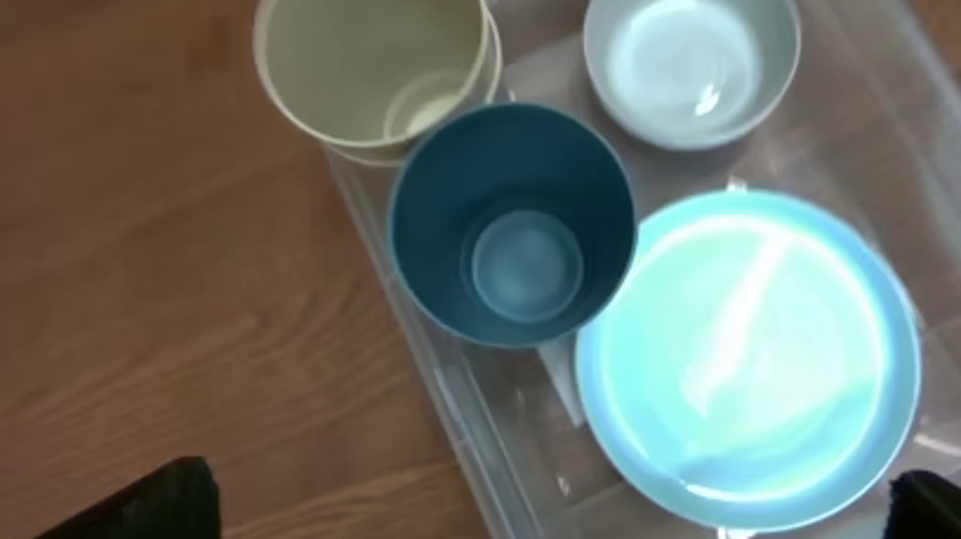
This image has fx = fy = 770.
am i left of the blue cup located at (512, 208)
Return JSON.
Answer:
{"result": false}
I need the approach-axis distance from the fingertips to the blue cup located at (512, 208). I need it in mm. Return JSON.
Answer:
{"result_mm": 314}
